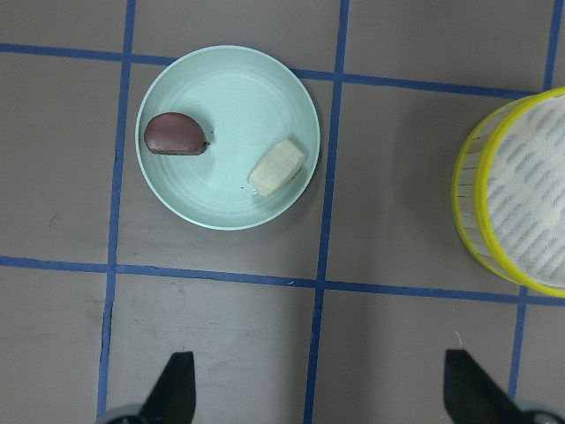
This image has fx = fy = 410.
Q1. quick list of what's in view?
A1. A pale green plate holding a dark reddish-brown item and a small cream block, a yellow-rimmed round container, and dark gripper fingers on a surface with blue lines.

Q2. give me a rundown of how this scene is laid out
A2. A pale plate sits at the upper left with two small items on it, one dark reddish-brown and one cream. A round yellow-rimmed container is cut off by the right edge, and the gripper's dark fingers show at the bottom. The grey-brown surface is marked with a grid of blue lines and is otherwise clear.

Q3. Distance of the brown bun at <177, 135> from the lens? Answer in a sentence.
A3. Along the camera's viewing axis, the brown bun at <177, 135> is 42.7 cm out.

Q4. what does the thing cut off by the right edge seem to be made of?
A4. Plastic, by the look of it

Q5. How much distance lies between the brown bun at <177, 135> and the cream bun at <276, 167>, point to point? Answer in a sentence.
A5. The straight-line distance between the brown bun at <177, 135> and the cream bun at <276, 167> is 10.9 cm.

